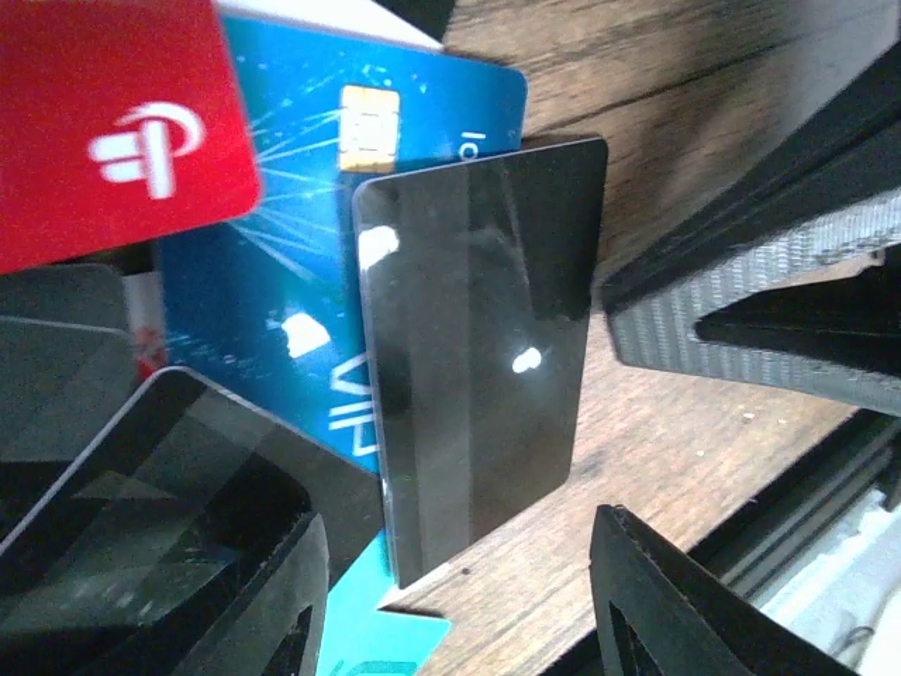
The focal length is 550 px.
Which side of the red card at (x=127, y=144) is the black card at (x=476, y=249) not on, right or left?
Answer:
Left
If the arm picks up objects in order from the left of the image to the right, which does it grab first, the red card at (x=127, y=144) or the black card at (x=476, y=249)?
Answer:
The red card
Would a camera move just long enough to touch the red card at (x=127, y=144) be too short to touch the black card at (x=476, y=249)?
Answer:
Yes
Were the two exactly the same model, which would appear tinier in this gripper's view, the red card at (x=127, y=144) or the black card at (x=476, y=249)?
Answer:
The black card
